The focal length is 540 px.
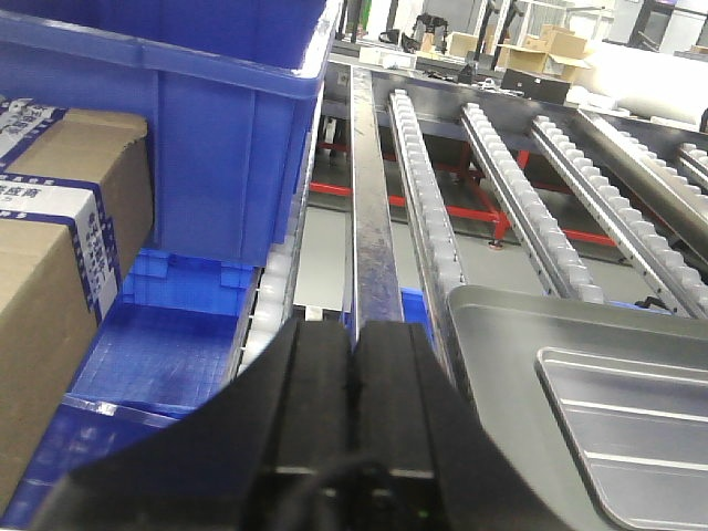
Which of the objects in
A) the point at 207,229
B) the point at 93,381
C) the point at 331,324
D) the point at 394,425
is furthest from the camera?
the point at 93,381

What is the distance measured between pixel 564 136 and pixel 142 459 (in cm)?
101.4

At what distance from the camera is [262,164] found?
416mm

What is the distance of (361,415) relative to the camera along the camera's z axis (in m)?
0.09

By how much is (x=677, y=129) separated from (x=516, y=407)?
2.929ft

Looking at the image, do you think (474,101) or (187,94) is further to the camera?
(474,101)

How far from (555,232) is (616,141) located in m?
0.37

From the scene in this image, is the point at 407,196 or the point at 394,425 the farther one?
the point at 407,196

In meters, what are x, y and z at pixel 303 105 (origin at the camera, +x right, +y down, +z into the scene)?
(-0.027, -0.097, 0.394)

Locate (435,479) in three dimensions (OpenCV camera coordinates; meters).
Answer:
(0.012, 0.031, 0.070)

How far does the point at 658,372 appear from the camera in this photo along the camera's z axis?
1.452ft

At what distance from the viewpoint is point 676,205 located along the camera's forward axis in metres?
0.75

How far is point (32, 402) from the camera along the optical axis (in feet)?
0.93

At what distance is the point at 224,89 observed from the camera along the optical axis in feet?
1.26

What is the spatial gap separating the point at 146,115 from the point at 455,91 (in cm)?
75.8

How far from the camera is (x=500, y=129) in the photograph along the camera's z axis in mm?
1056

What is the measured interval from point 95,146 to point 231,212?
11.7 cm

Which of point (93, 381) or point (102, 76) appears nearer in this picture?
point (102, 76)

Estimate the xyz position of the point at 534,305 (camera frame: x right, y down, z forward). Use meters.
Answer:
(0.171, 0.057, 0.486)

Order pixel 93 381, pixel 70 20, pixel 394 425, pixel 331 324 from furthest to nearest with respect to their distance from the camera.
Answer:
pixel 93 381 → pixel 70 20 → pixel 331 324 → pixel 394 425

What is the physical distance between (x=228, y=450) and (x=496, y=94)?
41.75 inches

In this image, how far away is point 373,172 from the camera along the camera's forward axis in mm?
675

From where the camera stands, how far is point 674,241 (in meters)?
0.75
